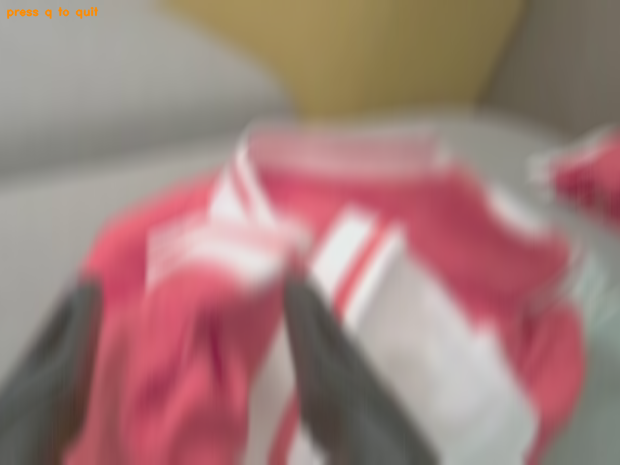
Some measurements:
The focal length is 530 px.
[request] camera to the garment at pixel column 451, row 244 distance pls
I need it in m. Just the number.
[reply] 0.202
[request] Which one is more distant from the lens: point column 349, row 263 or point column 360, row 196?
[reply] point column 360, row 196
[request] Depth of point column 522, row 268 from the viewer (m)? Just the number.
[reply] 0.211
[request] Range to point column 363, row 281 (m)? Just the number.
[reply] 0.153
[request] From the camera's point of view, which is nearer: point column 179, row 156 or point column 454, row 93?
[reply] point column 179, row 156
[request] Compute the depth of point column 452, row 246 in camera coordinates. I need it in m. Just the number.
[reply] 0.202
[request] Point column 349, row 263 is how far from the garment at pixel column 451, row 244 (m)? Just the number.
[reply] 0.060
